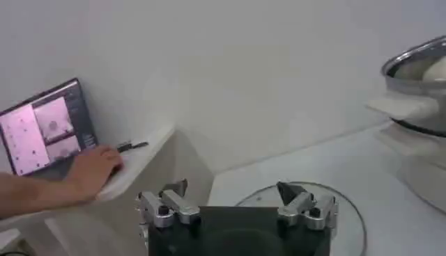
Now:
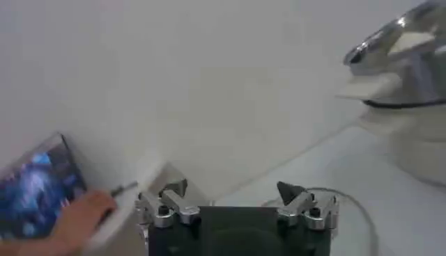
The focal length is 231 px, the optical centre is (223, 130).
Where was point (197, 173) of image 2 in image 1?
[204, 144]
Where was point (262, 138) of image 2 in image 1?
[274, 123]
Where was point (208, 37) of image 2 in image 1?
[243, 9]
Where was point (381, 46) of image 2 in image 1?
[422, 59]
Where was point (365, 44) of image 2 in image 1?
[407, 54]
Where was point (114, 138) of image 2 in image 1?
[130, 95]
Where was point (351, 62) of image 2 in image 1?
[388, 73]
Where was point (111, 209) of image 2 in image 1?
[119, 167]
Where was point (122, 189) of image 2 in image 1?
[131, 146]
